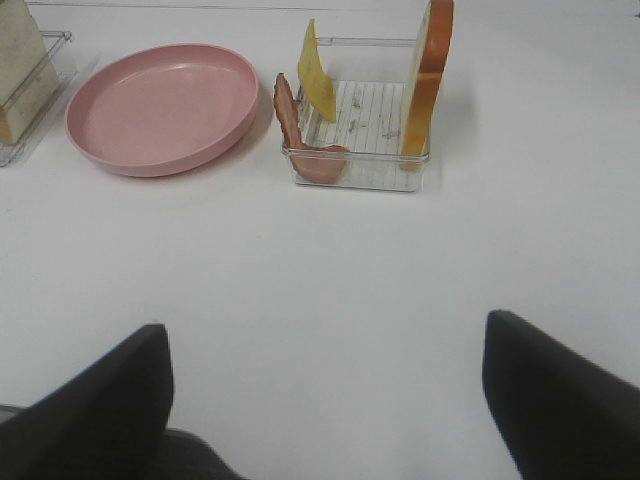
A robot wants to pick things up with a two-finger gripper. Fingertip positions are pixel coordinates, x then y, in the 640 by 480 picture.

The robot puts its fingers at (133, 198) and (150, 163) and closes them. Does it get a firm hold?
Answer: Yes

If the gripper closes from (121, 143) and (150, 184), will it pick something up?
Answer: No

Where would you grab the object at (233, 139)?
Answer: [[114, 190], [153, 138]]

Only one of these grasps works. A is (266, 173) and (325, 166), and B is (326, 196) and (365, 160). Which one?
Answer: B

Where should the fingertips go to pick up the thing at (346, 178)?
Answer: [[250, 113], [309, 136]]

